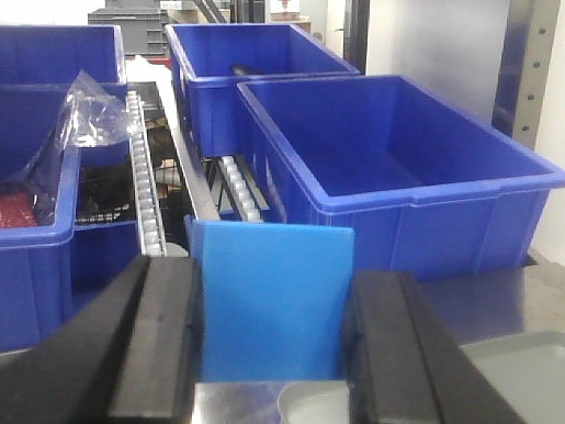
What depth does the camera see the small matte blue cube seen at (273,297) at?
Options: 11.6 centimeters | 8.2 centimeters
=> 11.6 centimeters
So how far is the small matte blue cube seen at (273,297) from the spot at (160,248)?
Options: 108.0 centimeters | 70.0 centimeters
=> 70.0 centimeters
Is it the spot at (438,179) or the spot at (464,404) that's farther from the camera?
Options: the spot at (438,179) | the spot at (464,404)
=> the spot at (438,179)
distance camera the spot at (225,274)
Options: 21.5 centimeters | 11.4 centimeters
=> 11.4 centimeters
